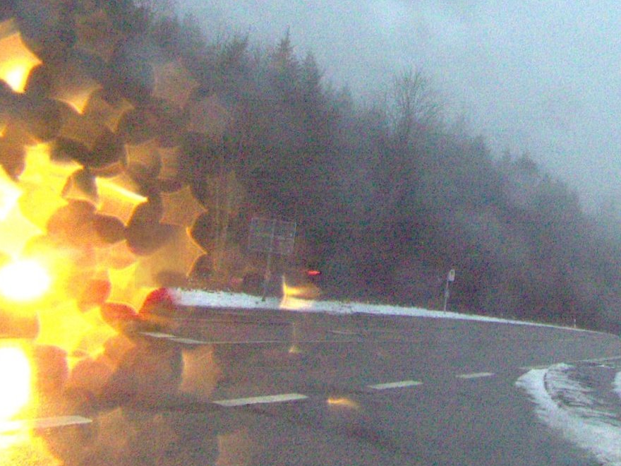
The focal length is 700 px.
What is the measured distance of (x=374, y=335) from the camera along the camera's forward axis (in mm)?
18961

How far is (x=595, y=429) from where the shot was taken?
25.4 ft

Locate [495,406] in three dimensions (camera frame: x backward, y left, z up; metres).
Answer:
(-9.52, -2.62, -2.37)

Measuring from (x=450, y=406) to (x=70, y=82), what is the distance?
3112 cm

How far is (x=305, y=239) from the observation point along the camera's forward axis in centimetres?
4591

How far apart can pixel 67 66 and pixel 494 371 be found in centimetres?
2801

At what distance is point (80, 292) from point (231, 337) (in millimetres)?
2961

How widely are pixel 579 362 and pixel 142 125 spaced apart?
99.5ft

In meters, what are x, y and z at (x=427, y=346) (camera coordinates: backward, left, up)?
(-17.75, -3.05, -2.83)

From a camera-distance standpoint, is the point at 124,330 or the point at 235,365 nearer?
the point at 235,365

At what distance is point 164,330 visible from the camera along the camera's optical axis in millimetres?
13590

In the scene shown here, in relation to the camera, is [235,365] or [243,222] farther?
[243,222]

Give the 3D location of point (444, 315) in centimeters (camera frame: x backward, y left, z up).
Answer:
(-4578, -899, -527)

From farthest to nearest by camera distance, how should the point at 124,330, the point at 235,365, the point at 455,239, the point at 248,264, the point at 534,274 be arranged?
the point at 534,274, the point at 455,239, the point at 248,264, the point at 124,330, the point at 235,365

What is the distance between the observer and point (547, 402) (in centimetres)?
1036

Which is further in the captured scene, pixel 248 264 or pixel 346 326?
pixel 248 264

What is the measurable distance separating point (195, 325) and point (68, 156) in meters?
24.7

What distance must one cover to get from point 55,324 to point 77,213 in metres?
26.1

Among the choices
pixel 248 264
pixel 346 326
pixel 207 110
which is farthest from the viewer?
pixel 248 264

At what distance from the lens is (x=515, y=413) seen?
9095mm

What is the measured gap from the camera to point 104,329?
42.0 ft

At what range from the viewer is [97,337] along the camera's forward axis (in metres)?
12.4

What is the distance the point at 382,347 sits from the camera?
1557 centimetres
